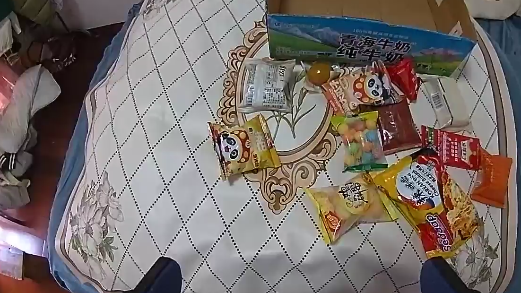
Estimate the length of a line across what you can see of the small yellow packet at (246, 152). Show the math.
Physical size ≈ 6.2 cm
Edges: (240, 124), (251, 171)
Apparent size = √((251 − 240)² + (171 − 124)²) = 48 px
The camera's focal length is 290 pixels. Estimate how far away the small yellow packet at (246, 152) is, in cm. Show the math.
Distance from the camera = focal length × physical size / apparent size = 290 × 6.2 / 48 = 37.5 cm
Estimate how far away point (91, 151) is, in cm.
37.8
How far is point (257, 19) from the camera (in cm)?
44.2
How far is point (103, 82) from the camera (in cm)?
41.8
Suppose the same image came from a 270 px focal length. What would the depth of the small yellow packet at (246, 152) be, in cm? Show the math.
Distance from the camera = focal length × physical size / apparent size = 270 × 6.2 / 48 = 34.9 cm
